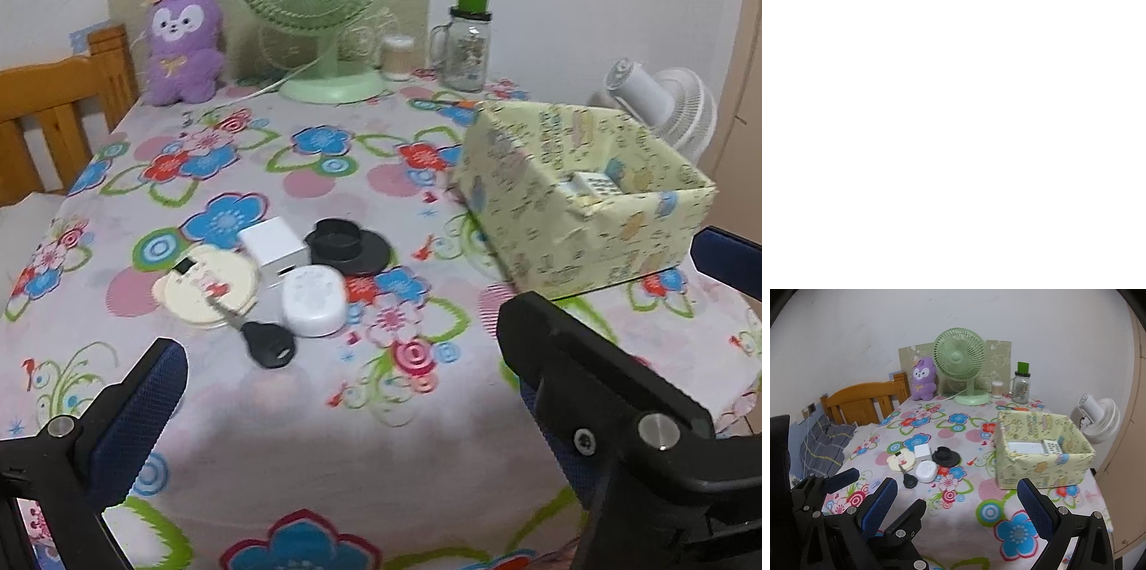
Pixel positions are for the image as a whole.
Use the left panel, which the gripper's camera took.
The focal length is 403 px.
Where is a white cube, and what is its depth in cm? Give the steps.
Position in the image: (273, 252)
Opposite edges: (248, 255), (299, 237)
Size in the image = sqrt((299 - 248)^2 + (255 - 237)^2) = 54 px
Physical size ≈ 4.1 cm
Distance from the camera = focal length * physical size / size in the image = 403 * 4.1 / 54 = 30.6 cm
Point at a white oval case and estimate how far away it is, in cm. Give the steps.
Position in the image: (314, 300)
Opposite edges: (281, 301), (347, 301)
Size in the image = 347 - 281 = 66 px
Physical size ≈ 4.3 cm
Distance from the camera = focal length * physical size / size in the image = 403 * 4.3 / 66 = 26.3 cm
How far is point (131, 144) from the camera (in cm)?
48.3
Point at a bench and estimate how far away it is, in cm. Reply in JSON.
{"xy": [321, 437], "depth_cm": 20.2}
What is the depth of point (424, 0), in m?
0.651
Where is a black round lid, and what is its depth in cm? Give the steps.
Position in the image: (347, 247)
Opposite edges: (309, 233), (389, 263)
Size in the image = sqrt((389 - 309)^2 + (263 - 233)^2) = 85 px
Physical size ≈ 6.8 cm
Distance from the camera = focal length * physical size / size in the image = 403 * 6.8 / 85 = 32.2 cm
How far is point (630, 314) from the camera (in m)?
0.263
